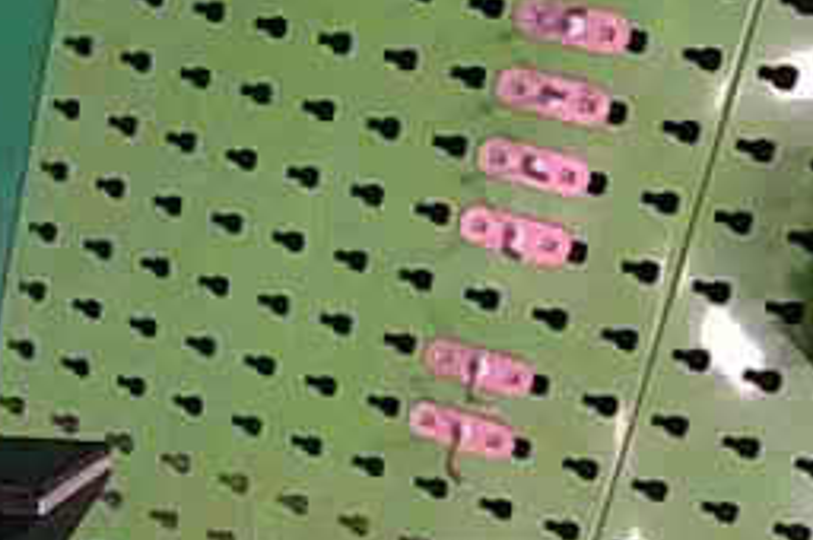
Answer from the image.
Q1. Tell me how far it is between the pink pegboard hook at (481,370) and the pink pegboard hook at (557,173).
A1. ~15.7 centimeters

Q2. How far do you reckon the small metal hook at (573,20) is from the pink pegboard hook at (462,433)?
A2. My estimate is 31.7 centimeters.

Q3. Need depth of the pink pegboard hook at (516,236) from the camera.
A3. The pink pegboard hook at (516,236) sits about 50.6 centimeters away.

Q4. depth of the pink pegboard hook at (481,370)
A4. I'd say 51.2 centimeters.

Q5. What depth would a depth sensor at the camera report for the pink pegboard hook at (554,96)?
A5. Its depth is about 49.4 centimeters.

